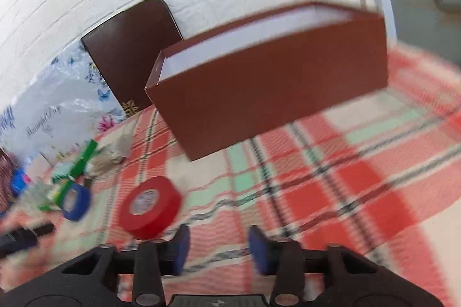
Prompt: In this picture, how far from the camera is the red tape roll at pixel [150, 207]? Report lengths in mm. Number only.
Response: 215

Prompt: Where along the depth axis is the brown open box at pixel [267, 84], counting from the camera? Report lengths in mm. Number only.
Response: 221

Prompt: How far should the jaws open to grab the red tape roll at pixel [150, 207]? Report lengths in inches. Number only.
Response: 2.6

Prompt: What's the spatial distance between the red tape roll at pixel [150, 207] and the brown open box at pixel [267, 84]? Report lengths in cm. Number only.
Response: 16.5

